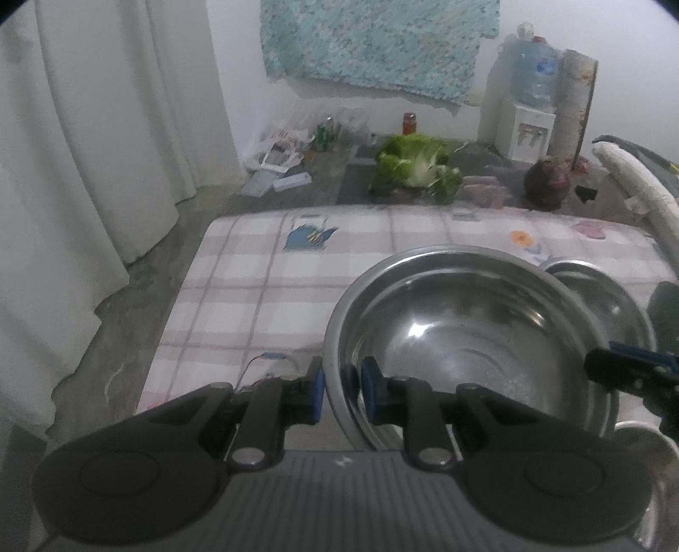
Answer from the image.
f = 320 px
Query: So how far away from us is the point at (345, 311) in this picture in cm?
Result: 15.5
Query: How far would I have to move to get from the point at (179, 308) to the point at (97, 251) in a straight line in cm?
Result: 91.2
Query: What's the depth of the point at (179, 308) in this frame in cm?
Result: 33.3
Query: How far are the point at (388, 273) and the point at (498, 165) from each other in cm?
Result: 64.4
Query: What's the depth to the point at (320, 105) in cm?
Result: 175.3
Query: Quick one: depth of the point at (86, 202) in cm?
Result: 78.8
Query: what is distance of the point at (498, 165) to the camera
Use cm.
Result: 64.2
